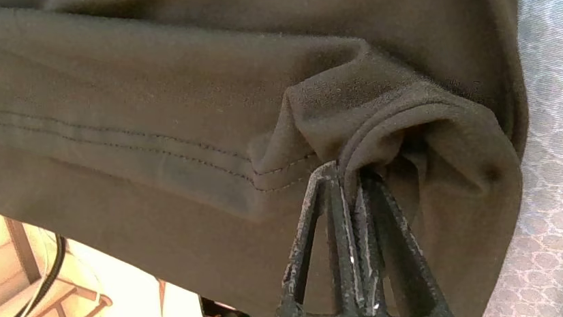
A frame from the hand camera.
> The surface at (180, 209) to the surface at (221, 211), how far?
Approx. 2.5 centimeters.
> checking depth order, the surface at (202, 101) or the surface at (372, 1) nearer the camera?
The surface at (372, 1).
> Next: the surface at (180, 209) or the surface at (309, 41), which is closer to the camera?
The surface at (309, 41).
